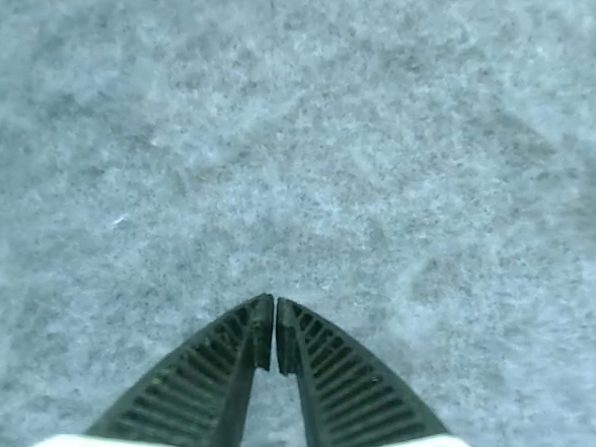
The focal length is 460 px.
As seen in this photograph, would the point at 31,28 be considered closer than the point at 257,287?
No

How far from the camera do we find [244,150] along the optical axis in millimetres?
144

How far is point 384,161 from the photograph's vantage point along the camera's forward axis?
139 millimetres

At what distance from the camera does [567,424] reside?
0.404 feet

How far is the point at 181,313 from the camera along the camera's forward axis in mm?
138

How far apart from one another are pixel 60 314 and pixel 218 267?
51mm

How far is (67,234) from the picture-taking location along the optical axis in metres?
0.145

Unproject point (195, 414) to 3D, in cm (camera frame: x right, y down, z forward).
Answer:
(-1.9, 3.5, 8.5)

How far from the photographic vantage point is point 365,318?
13.3cm

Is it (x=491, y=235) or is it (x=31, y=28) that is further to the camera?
(x=31, y=28)

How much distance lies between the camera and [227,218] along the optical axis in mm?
141

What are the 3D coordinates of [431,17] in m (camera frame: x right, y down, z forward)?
(0.042, -0.065, 0.144)

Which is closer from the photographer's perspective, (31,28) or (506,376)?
(506,376)

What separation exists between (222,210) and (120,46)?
0.217 ft

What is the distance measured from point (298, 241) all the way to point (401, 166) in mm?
39

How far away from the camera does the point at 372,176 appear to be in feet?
0.456

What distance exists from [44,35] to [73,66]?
0.016 m

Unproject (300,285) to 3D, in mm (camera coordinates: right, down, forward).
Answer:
(1, 18, 136)

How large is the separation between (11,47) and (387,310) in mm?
152

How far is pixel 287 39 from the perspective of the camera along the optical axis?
0.148 metres

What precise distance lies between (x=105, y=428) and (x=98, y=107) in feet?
0.347
